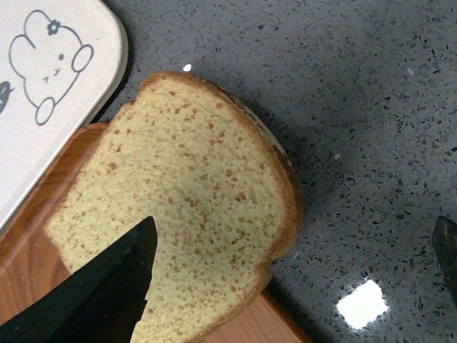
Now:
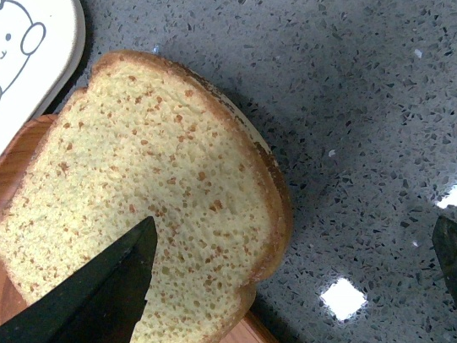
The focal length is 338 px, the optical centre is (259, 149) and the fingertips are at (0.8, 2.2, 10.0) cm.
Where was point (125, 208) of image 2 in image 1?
[165, 200]
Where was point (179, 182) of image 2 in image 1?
[210, 178]
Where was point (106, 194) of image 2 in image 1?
[149, 189]
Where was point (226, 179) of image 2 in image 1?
[249, 175]
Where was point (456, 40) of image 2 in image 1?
[442, 60]
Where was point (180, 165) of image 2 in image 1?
[211, 164]
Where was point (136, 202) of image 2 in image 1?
[174, 195]
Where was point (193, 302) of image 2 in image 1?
[221, 277]
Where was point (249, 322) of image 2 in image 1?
[267, 300]
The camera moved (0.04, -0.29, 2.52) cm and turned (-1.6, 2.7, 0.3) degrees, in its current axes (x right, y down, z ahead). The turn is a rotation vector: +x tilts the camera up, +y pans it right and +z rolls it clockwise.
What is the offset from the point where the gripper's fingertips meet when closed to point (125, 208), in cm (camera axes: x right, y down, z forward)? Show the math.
Same point in image 1: (165, 200)
Lens distortion: small
Corrected for the turn = (165, 200) rotated by (1.6, -2.7, -0.3) degrees = (148, 192)
Shift in x = 148 - 125 = 23 px
Pixels from centre = 148 - 259 = -111 px
Depth = (focal length × move right - pixels from centre × move ahead) / shift = (338 × 0.04 - (-111) × 2.52) / 23 = (13.52 - (-279.72)) / 23 = 293.24 / 23 = 12.7 cm
Right of the camera = (x - centre x) × depth / focal length = (125 - 259) × 12.7 / 338 = -5.0 cm
Down from the camera = (y - centre y) × depth / focal length = (208 - 149) × 12.7 / 338 = 2.2 cm
Offset = (right, down, depth) - fingertips = (-5.0, 2.2, 12.7) - (0.8, 2.2, 10.0) = (-5.8, 0.0, 2.7) cm
Is that point where the fingertips would close? no
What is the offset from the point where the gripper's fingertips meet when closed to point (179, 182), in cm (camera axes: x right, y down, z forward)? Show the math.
Same point in image 1: (210, 178)
Lens distortion: small
Corrected for the turn = (210, 178) rotated by (1.6, -2.7, -0.3) degrees = (194, 169)
Shift in x = 194 - 179 = 15 px
Pixels from centre = 194 - 259 = -65 px
Depth = (focal length × move right - pixels from centre × move ahead) / shift = (338 × 0.04 - (-65) × 2.52) / 15 = (13.52 - (-163.8)) / 15 = 177.32 / 15 = 11.8 cm
Right of the camera = (x - centre x) × depth / focal length = (179 - 259) × 11.8 / 338 = -2.8 cm
Down from the camera = (y - centre y) × depth / focal length = (182 - 149) × 11.8 / 338 = 1.2 cm
Offset = (right, down, depth) - fingertips = (-2.8, 1.2, 11.8) - (0.8, 2.2, 10.0) = (-3.6, -1.0, 1.8) cm
Is that point where the fingertips would close? no
